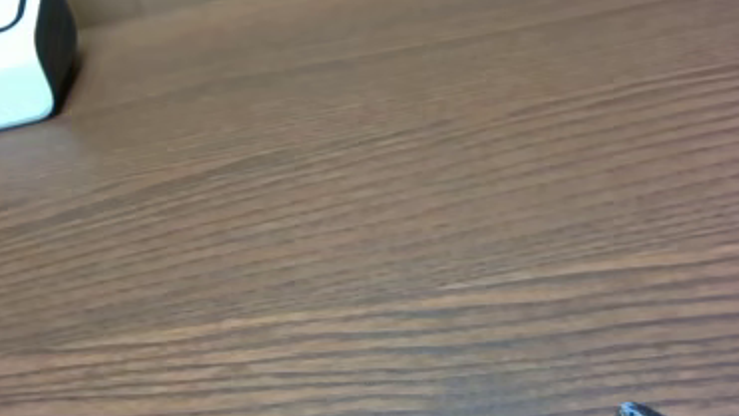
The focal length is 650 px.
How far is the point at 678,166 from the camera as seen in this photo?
0.311 m

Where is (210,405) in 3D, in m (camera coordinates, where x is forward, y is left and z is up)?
(0.248, 0.063, -0.077)

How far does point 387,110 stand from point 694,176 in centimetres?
16.0

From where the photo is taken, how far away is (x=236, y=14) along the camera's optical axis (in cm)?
52.8

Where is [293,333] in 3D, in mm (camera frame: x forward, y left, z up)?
(269, 32, -52)

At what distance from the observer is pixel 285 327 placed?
0.272 metres

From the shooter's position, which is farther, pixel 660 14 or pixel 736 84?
pixel 660 14

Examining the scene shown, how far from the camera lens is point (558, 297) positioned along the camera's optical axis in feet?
0.868

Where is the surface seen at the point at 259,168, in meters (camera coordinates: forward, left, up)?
(0.360, 0.062, 0.022)

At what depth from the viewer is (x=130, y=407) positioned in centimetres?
25.2

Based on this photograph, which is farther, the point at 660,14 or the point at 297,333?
the point at 660,14

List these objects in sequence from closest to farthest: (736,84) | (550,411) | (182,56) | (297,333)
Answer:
(550,411) → (297,333) → (736,84) → (182,56)

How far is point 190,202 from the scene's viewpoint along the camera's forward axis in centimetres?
34.7

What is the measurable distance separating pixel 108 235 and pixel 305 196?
0.359 ft

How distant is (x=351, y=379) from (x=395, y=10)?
12.42 inches

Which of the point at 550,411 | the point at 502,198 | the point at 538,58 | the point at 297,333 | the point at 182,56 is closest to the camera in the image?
the point at 550,411

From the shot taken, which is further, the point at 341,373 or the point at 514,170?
the point at 514,170

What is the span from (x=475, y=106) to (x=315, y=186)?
0.337 ft

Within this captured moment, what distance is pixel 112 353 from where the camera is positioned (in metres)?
0.274

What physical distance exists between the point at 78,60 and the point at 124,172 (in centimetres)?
19.6

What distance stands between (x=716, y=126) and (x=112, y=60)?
0.421 metres

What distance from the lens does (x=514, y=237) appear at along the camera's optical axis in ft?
0.958

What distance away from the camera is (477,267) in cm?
28.2
